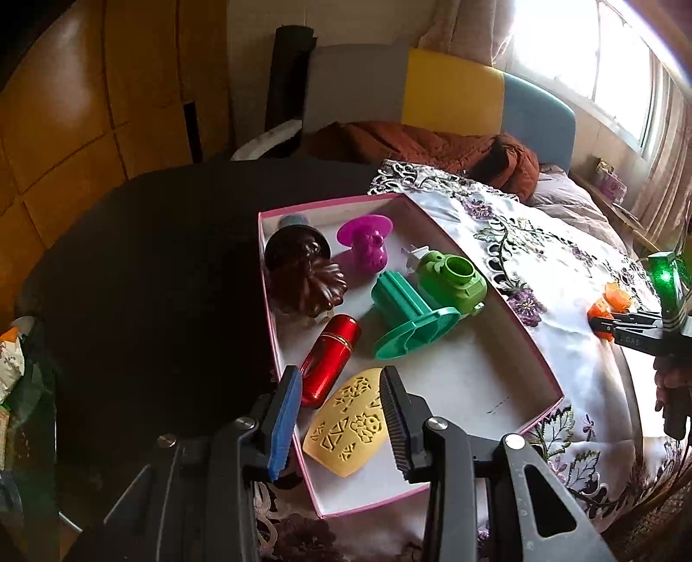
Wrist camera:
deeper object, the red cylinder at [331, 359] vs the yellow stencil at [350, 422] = red cylinder
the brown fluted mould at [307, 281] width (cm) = 6
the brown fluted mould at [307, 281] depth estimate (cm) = 20
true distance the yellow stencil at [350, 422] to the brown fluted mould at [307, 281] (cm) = 11
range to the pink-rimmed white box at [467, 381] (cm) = 18
